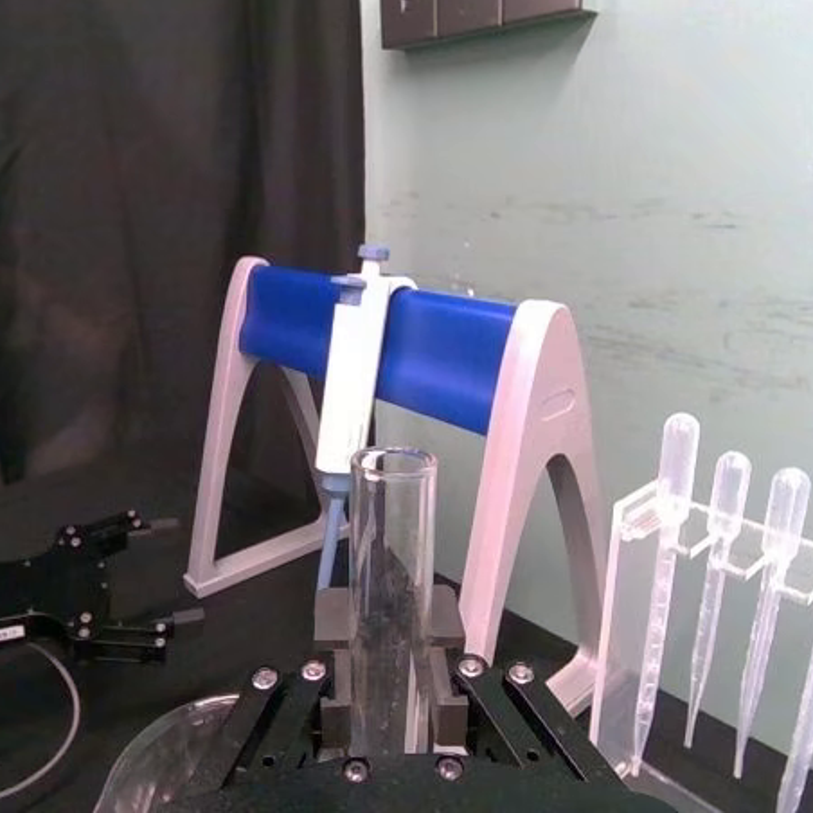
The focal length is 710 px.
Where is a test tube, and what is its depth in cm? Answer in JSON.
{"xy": [394, 479], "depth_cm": 13.4}
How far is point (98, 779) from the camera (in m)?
0.425
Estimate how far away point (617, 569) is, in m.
0.340
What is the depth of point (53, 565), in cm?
42.9
